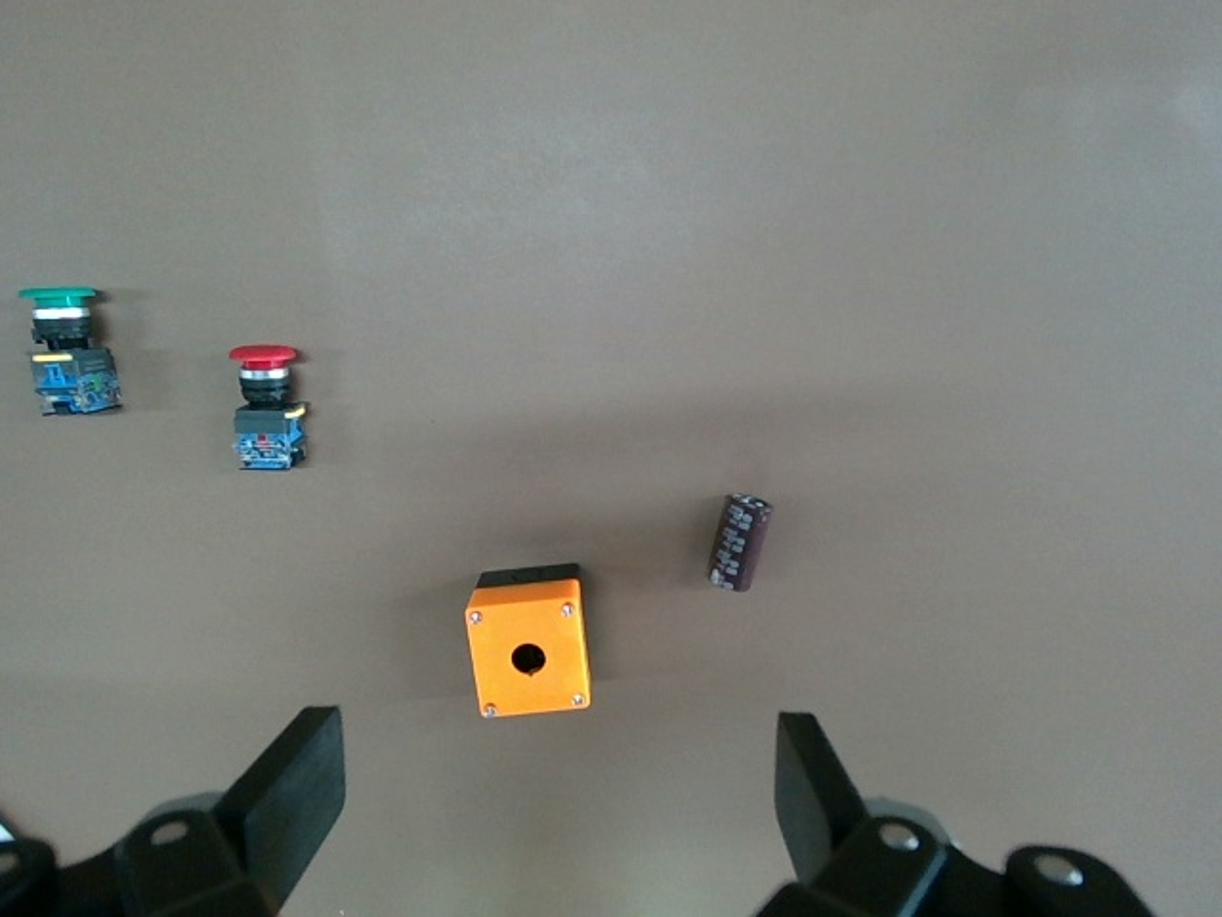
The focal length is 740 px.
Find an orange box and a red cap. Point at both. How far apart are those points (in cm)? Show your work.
Orange box: at (524, 612), depth: about 46.7 cm
Red cap: at (256, 354), depth: about 45.7 cm
Gap in the image plane: about 23.1 cm
Depth gap = 46.7 - 45.7 = 1.0 cm
Straight-line distance = sqrt(gap in the image plane^2 + depth gap^2) = sqrt(23.1^2 + 1.0^2) = 23.1 cm
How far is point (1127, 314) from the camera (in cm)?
49.4
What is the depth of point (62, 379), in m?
0.450
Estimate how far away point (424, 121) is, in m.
0.454
